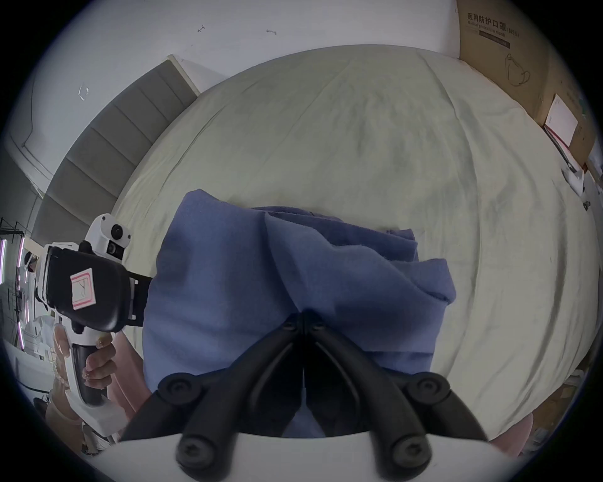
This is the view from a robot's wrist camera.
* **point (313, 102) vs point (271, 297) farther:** point (313, 102)
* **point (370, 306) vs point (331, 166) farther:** point (331, 166)
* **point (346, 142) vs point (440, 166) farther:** point (346, 142)
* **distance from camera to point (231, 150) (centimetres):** 23
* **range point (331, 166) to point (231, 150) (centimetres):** 16
